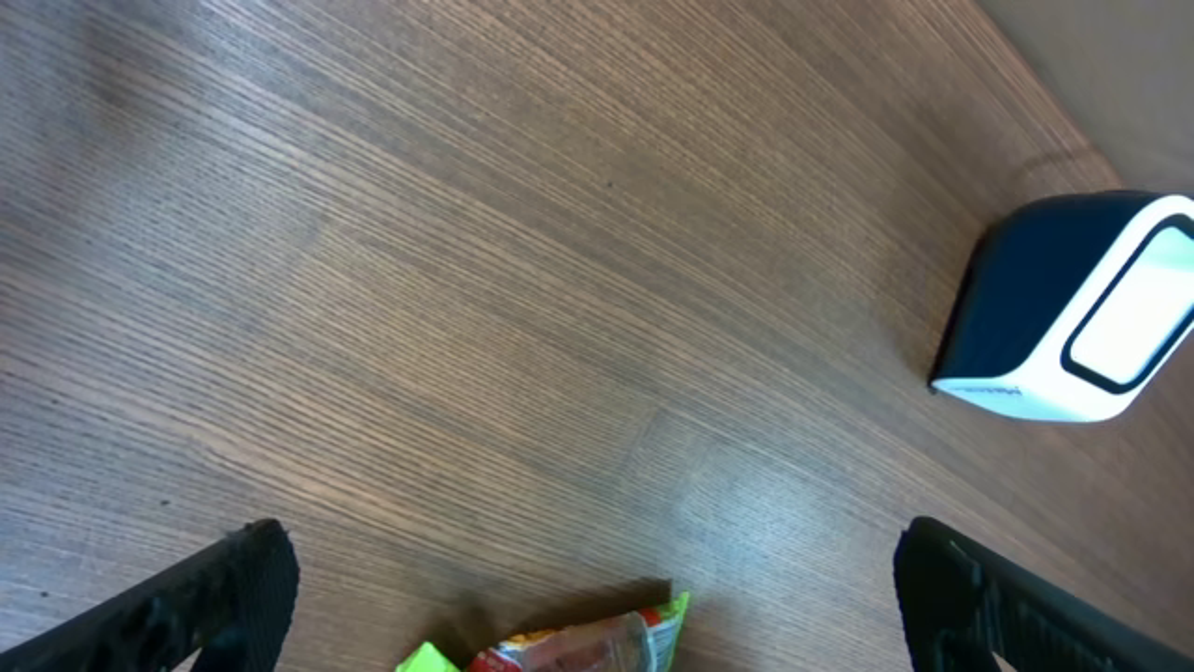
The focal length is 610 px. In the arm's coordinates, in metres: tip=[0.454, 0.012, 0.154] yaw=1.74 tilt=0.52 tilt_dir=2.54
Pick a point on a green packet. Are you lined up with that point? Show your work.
Green packet: pixel (627, 643)
Going straight down, the gripper lands at: (446, 384)
Offset right in the picture ≈ 0.075 m
Offset up in the picture ≈ -0.119 m
Picture right, in the arm's axes = (cos(yaw), sin(yaw)) = (cos(1.74), sin(1.74)) = (-0.168, 0.986)
Picture up, in the arm's axes = (-sin(yaw), cos(yaw)) = (-0.986, -0.168)
Move = offset right · picture right + offset up · picture up = 0.075 · (-0.168, 0.986) + (-0.119) · (-0.986, -0.168) = (0.105, 0.094) m
Target = tip + move = (0.454, 0.012) + (0.105, 0.094) = (0.559, 0.106) m
Length of the move = √(0.105² + 0.094²) = 0.141 m
Lined up (within 0.02 m)? 0.141 ≥ 0.02, so no
